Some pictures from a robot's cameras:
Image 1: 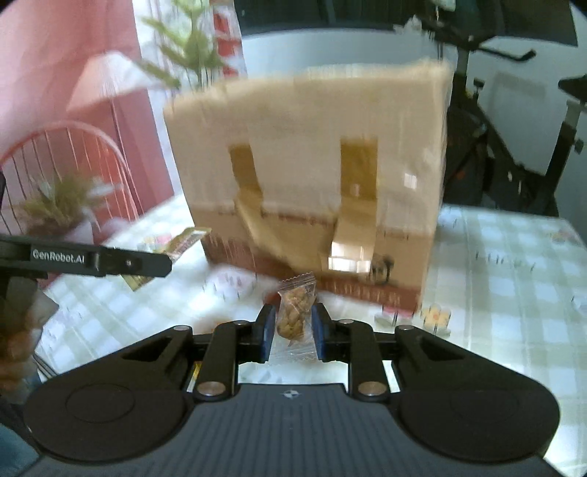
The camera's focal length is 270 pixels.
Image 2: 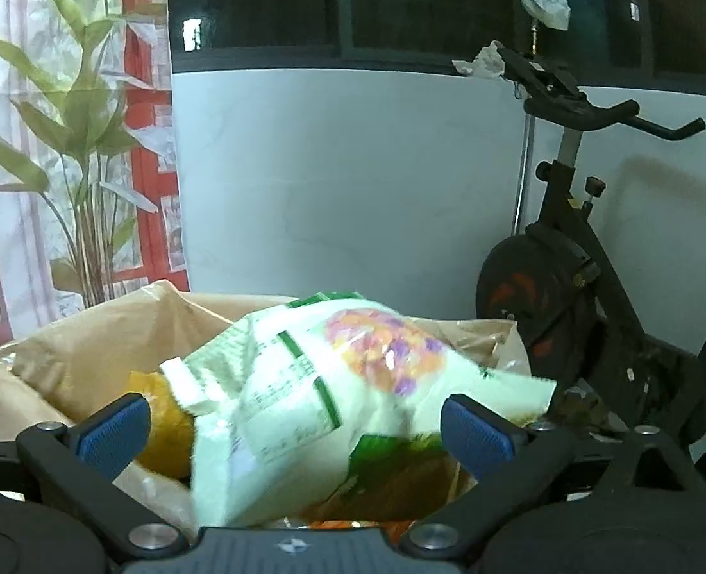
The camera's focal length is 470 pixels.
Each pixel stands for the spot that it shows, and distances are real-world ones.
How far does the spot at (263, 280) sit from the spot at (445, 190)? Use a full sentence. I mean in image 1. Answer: The spot at (445, 190) and the spot at (263, 280) are 1300 millimeters apart.
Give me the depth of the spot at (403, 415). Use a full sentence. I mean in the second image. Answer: The camera sees the spot at (403, 415) at a depth of 170 millimeters.
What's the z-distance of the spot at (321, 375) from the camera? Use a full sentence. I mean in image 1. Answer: Measured from the camera, the spot at (321, 375) is 208 millimeters away.
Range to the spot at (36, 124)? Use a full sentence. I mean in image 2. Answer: The distance from the camera to the spot at (36, 124) is 549 millimeters.
